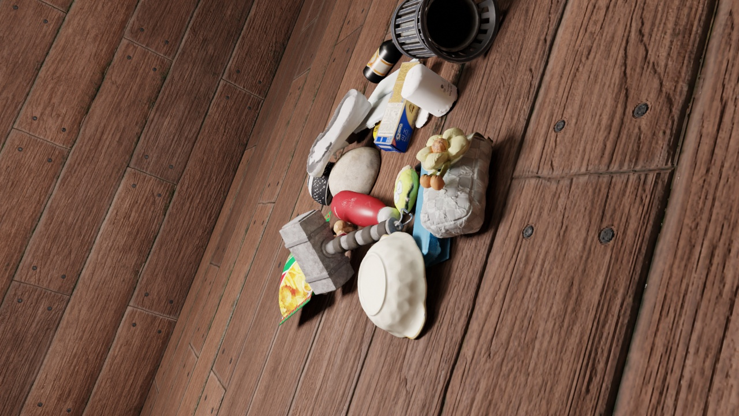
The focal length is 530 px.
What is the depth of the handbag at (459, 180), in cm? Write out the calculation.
Edges: (468, 135), (456, 236)
True span across the line of sight ≈ 16.7 cm
Span in pixels = sqrt((468 - 456)^2 + (236 - 135)^2) = 102 px
Distance = focal length * true span / span in pixels = 530 * 16.7 / 102 = 86.8 cm
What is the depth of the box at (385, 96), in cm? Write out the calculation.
Edges: (362, 122), (425, 122)
True span across the line of sight ≈ 16.2 cm
Span in pixels = 425 - 362 = 63 px
Distance = focal length * true span / span in pixels = 530 * 16.2 / 63 = 136.3 cm
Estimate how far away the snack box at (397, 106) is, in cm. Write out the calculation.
Edges: (416, 61), (389, 151)
True span across the line of sight ≈ 21.5 cm
Span in pixels = sqrt((416 - 389)^2 + (151 - 61)^2) = 94 px
Distance = focal length * true span / span in pixels = 530 * 21.5 / 94 = 121.2 cm
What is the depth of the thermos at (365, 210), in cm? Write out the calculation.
Edges: (333, 197), (399, 219)
True span across the line of sight ≈ 15.5 cm
Span in pixels = sqrt((399 - 333)^2 + (219 - 197)^2) = 70 px
Distance = focal length * true span / span in pixels = 530 * 15.5 / 70 = 117.4 cm
